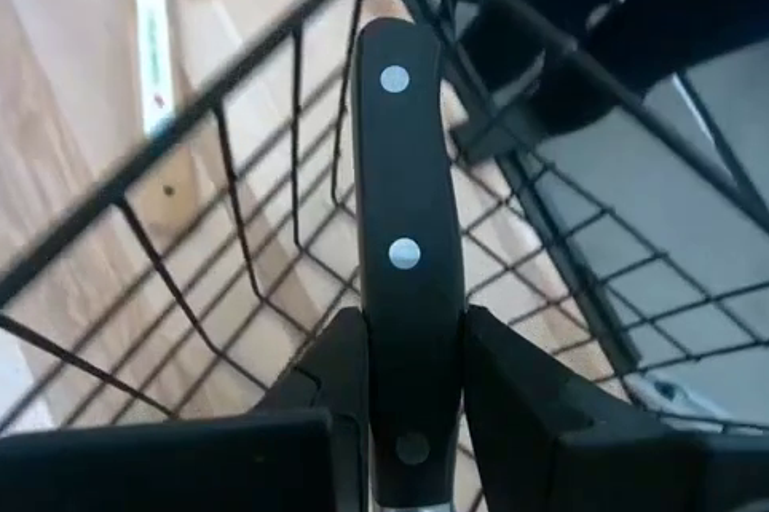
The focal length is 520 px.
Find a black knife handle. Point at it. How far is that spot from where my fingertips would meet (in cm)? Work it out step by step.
Where the fingertips would meet: pixel (430, 334), depth ≈ 11.0 cm
Black knife handle: pixel (409, 240), depth ≈ 10.1 cm
Forward = object depth - fingertip depth = 10.1 - 11.0 = -0.9 cm
Right of the fingertips ≈ -0.5 cm
Down from the fingertips ≈ -2.0 cm
Distance = √(forward² + right² + down²) = √((-0.9)² + (-0.5)² + (-2.0)²) = 2.2 cm
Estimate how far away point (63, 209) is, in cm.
21.1
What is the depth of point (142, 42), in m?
0.238
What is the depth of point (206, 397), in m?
0.208
